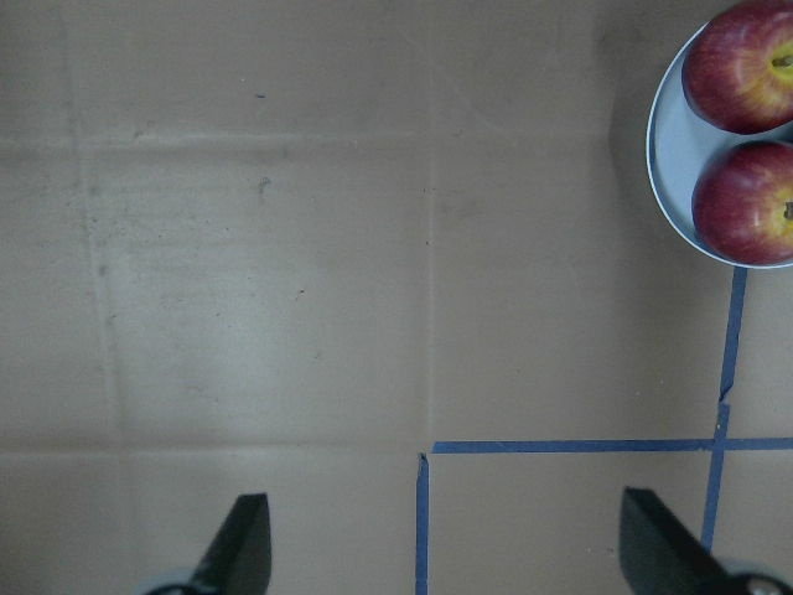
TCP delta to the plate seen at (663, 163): 6.8 inches right, 4.9 inches up, 10.3 inches forward
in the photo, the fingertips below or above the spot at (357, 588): above
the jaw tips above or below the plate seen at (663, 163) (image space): below
